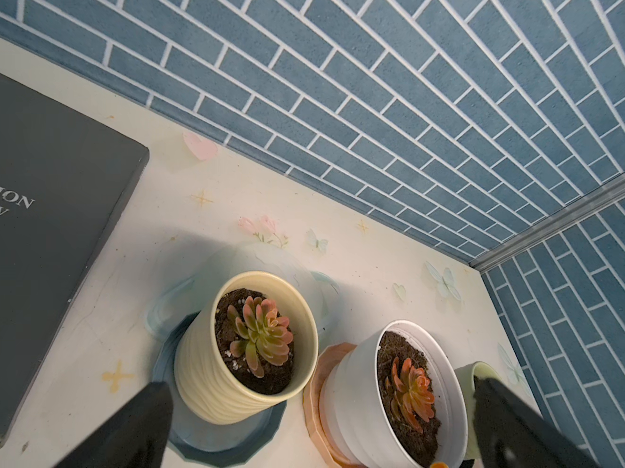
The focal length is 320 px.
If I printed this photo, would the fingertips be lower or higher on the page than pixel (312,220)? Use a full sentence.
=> In the photo, the fingertips appear lower than pixel (312,220).
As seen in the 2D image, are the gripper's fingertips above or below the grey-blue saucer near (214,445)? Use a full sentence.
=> In the 2D image, the gripper's fingertips are above the grey-blue saucer near (214,445).
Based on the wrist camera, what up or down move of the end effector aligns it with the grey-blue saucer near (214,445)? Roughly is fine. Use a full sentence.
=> In gripper coordinates, the vertical delta from the gripper's pointing axis to the grey-blue saucer near (214,445) is 9 inches down.
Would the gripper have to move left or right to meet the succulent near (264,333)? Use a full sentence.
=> Compared with the jaws, the succulent near (264,333) is off to the left.
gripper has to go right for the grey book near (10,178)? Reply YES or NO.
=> NO
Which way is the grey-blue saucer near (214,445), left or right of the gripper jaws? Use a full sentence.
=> With the gripper as reference, the grey-blue saucer near (214,445) sits to the left.
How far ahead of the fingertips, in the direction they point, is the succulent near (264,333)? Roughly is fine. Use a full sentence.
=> The approach-axis offset between the TCP and the succulent near (264,333) is 5 inches.
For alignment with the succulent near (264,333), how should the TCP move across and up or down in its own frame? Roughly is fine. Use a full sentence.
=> The alignment correction needed for the succulent near (264,333) in the gripper's frame is 2 inches left and 5 inches down.
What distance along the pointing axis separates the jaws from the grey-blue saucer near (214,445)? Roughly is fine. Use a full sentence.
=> The approach depth from the fingertips to the grey-blue saucer near (214,445) is about 4 inches.
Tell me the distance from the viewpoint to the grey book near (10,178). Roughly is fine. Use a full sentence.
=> In camera coordinates, the grey book near (10,178) has a depth of 11 inches.
